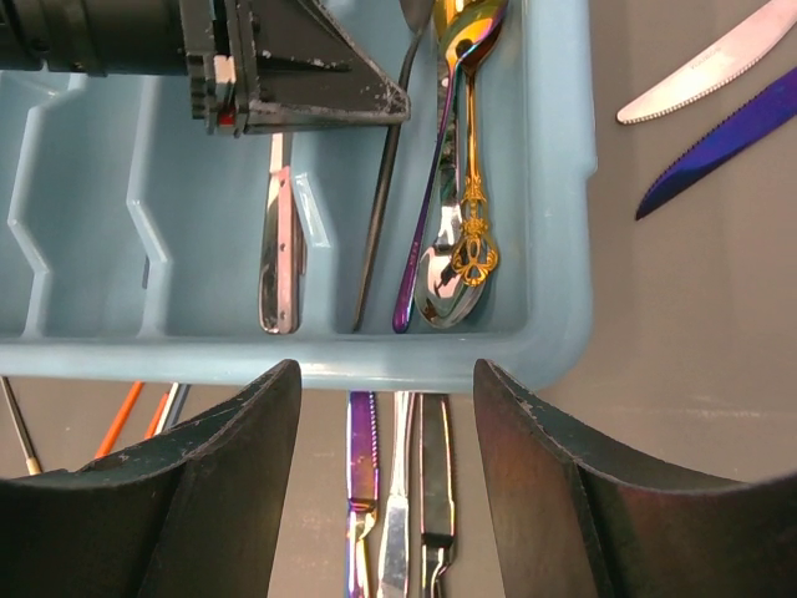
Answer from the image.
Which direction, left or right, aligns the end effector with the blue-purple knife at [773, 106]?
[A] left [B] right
[B]
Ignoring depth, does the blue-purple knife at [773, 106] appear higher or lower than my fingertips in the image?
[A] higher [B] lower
[A]
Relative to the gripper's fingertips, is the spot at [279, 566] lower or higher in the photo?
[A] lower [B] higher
[A]
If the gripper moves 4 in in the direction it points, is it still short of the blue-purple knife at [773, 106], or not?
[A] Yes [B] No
[A]
